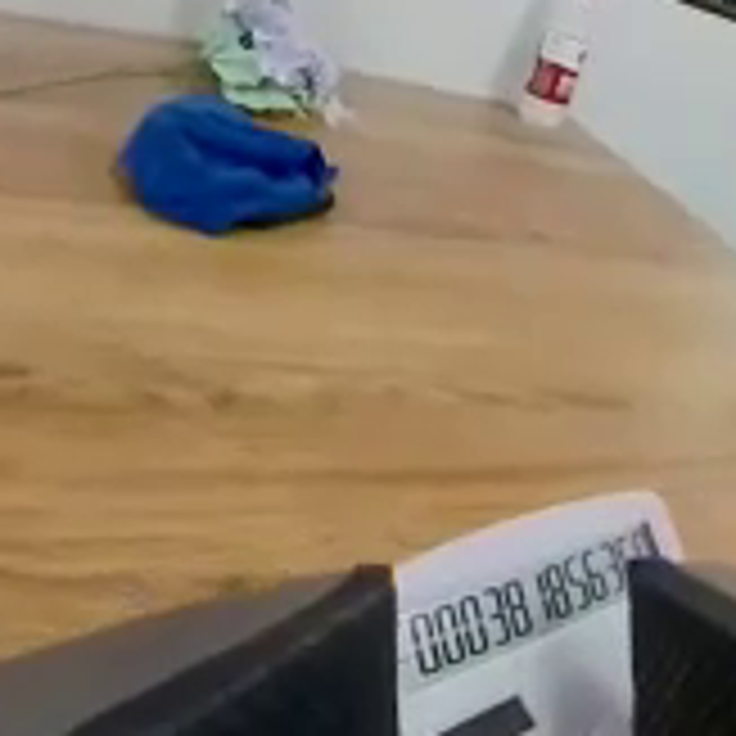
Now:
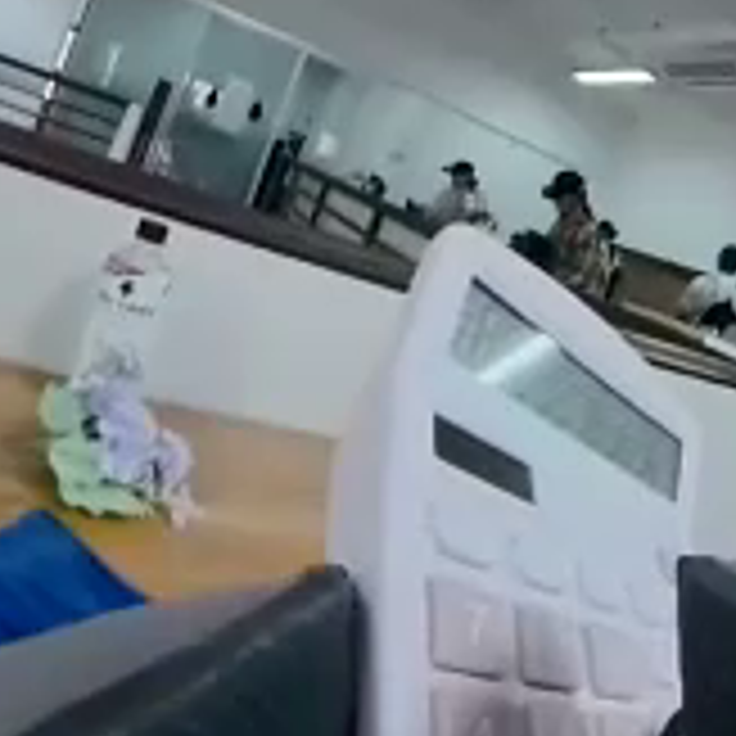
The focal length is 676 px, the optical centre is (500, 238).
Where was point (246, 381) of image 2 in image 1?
[380, 40]
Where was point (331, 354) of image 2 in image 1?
[463, 6]
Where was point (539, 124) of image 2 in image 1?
out of view
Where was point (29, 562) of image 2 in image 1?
[206, 113]
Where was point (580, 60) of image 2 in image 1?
out of view
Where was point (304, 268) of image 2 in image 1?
out of view
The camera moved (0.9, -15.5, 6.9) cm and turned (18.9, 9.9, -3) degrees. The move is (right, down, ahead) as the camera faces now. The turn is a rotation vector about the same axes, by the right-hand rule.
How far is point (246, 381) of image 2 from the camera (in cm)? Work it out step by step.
Same point in image 1: (380, 40)
Lens distortion: too large to triangulate
Depth ≈ 77.6 cm
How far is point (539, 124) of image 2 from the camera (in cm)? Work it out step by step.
Same point in image 1: out of view, so can't triangulate
Depth ≈ 567.2 cm
